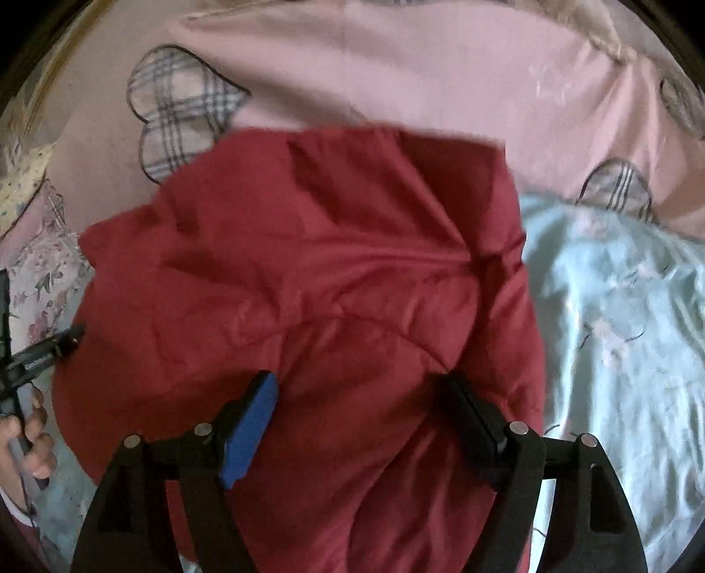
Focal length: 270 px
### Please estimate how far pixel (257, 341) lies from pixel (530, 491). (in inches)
5 inches

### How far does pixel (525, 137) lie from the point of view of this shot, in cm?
21 centimetres

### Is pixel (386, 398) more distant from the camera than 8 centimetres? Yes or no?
yes

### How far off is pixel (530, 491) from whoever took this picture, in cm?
4 centimetres

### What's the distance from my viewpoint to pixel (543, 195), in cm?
25 centimetres

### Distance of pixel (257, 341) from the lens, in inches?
5 inches

